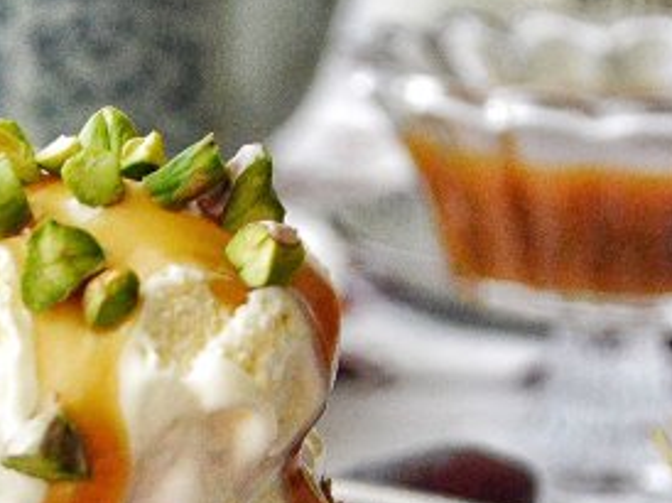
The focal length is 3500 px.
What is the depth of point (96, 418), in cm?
39.3
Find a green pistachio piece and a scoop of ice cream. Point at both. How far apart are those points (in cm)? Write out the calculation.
Green pistachio piece: at (57, 263), depth ≈ 39.2 cm
Scoop of ice cream: at (168, 406), depth ≈ 39.4 cm
Difference across the image ≈ 2.0 cm
Depth difference = 39.4 - 39.2 = 0.2 cm
Straight-line distance = √(difference across the image² + depth difference²) = √(2.0² + 0.2²) = 2.0 cm
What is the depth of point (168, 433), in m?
0.396
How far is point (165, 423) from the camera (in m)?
0.395
